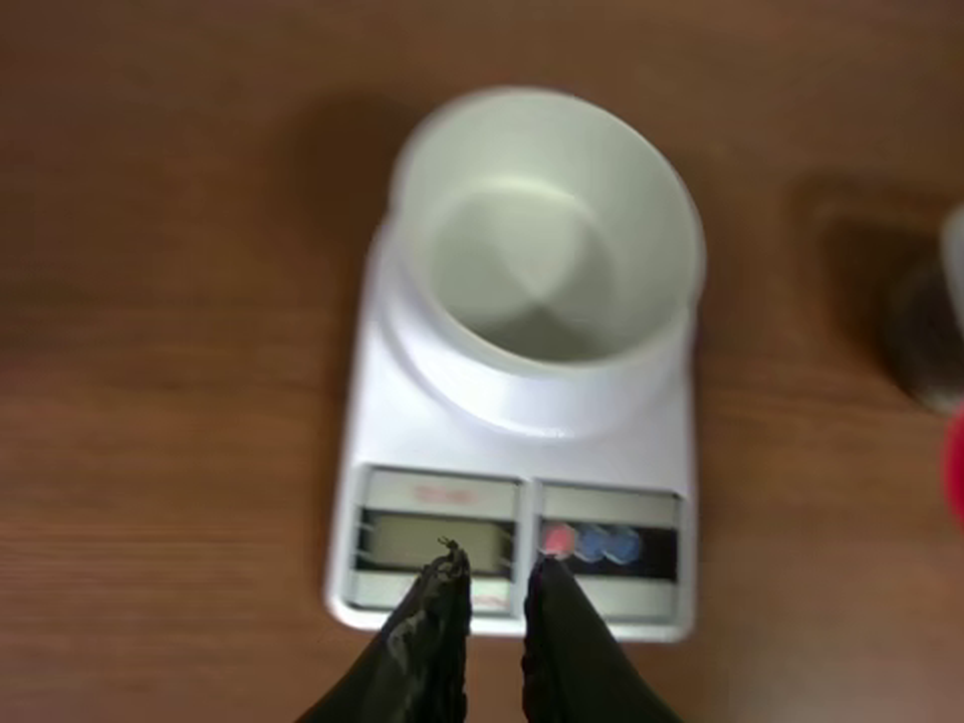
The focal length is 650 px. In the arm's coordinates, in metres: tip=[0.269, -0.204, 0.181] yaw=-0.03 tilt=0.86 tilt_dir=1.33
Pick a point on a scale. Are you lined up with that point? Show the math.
Scale: at (517, 454)
Spot straight below the gripper: (396, 609)
Gap right in the picture ≈ 0.044 m
Gap up in the picture ≈ 0.061 m
Picture right, in the arm's axes = (cos(yaw), sin(yaw)) = (cos(-0.03), sin(-0.03)) = (1.000, -0.030)
Picture up, in the arm's axes = (-sin(yaw), cos(yaw)) = (0.030, 1.000)
Move = gap right × picture right + gap up × picture up = 0.044 × (1.000, -0.030) + 0.061 × (0.030, 1.000) = (0.046, 0.060) m
New position = tip + move = (0.269, -0.204) + (0.046, 0.060) = (0.315, -0.144) m
Distance to move = √(0.046² + 0.060²) = 0.076 m
Lined up (within 0.02 m)? 0.076 ≥ 0.02, so no
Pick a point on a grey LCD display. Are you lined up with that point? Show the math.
Grey LCD display: at (404, 535)
Spot straight below the gripper: (396, 609)
Gap right in the picture ≈ -0.001 m
Gap up in the picture ≈ 0.027 m
Picture right, in the arm's axes = (cos(yaw), sin(yaw)) = (cos(-0.03), sin(-0.03)) = (1.000, -0.030)
Picture up, in the arm's axes = (-sin(yaw), cos(yaw)) = (0.030, 1.000)
Move = gap right × picture right + gap up × picture up = -0.001 × (1.000, -0.030) + 0.027 × (0.030, 1.000) = (0.000, 0.027) m
New position = tip + move = (0.269, -0.204) + (0.000, 0.027) = (0.269, -0.177) m
Distance to move = √(0.000² + 0.027²) = 0.027 m
Lined up (within 0.02 m)? 0.027 ≥ 0.02, so no
